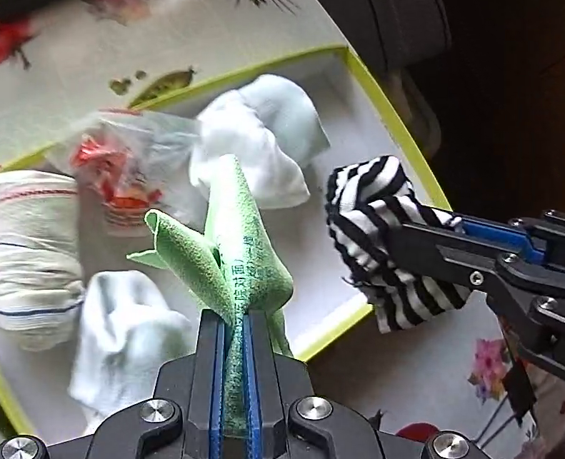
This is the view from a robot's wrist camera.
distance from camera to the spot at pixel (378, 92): 29 centimeters
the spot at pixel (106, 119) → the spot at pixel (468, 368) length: 30 centimeters
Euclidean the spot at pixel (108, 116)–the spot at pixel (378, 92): 18 centimeters
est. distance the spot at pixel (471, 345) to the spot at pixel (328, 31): 27 centimeters
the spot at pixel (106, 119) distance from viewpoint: 19 centimeters
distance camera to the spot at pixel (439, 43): 69 centimeters
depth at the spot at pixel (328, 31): 33 centimeters
